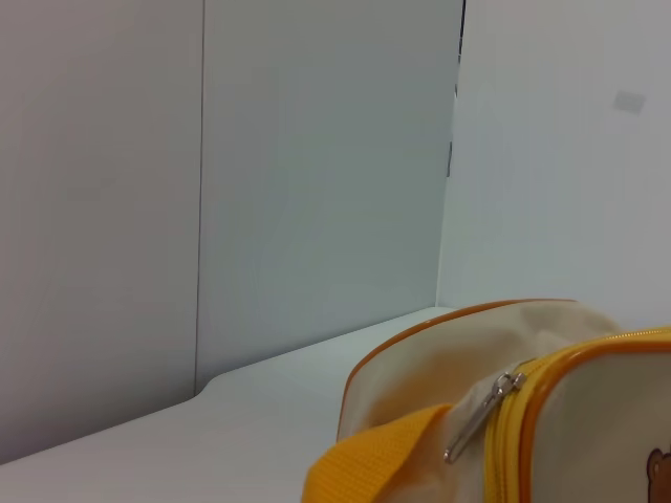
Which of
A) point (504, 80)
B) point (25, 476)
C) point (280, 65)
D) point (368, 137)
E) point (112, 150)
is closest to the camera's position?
point (25, 476)

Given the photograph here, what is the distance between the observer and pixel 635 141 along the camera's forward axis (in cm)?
71.1

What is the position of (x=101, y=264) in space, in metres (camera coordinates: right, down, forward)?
(-0.158, 0.007, 0.448)

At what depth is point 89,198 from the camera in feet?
1.421

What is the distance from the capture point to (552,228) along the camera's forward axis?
2.520 ft

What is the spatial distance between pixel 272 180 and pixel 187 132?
104 mm

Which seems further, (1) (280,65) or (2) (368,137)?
(2) (368,137)

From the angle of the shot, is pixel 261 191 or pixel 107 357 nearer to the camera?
pixel 107 357

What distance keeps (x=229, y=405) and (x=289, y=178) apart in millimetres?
215

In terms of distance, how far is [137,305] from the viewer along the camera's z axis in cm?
47.8

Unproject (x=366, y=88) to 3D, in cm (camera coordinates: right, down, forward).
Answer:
(3.9, -17.2, 66.2)

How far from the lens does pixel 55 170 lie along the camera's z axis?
0.411 m

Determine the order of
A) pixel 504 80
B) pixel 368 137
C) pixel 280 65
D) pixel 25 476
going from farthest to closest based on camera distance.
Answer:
pixel 504 80 > pixel 368 137 > pixel 280 65 > pixel 25 476

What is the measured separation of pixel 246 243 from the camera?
0.559 metres

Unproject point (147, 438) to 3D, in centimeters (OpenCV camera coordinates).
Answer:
(-12.1, 12.3, 42.9)

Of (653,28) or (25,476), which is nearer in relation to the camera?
(25,476)

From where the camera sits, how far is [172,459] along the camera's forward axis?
40.4cm

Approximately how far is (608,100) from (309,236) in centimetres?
37.7

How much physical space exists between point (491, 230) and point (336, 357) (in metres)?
0.302

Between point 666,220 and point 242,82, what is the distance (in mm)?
486

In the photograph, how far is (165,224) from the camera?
48.6 centimetres

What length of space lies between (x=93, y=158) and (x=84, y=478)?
0.668ft

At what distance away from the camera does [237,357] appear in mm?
572
